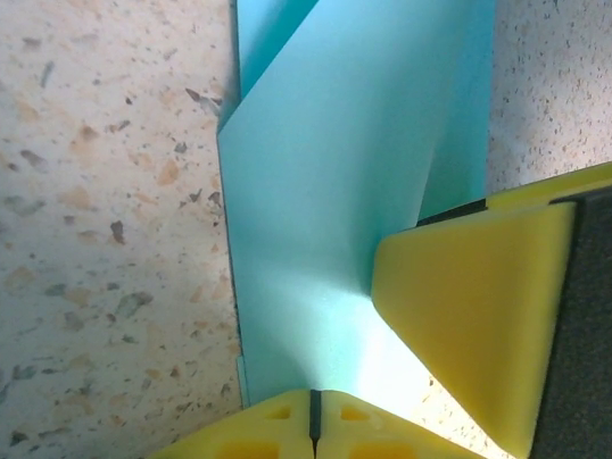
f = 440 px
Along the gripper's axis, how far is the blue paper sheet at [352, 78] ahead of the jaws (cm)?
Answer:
That'd be 3.4 cm.
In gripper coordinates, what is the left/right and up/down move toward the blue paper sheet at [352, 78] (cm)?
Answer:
It's 0.7 cm to the right and 6.3 cm up.
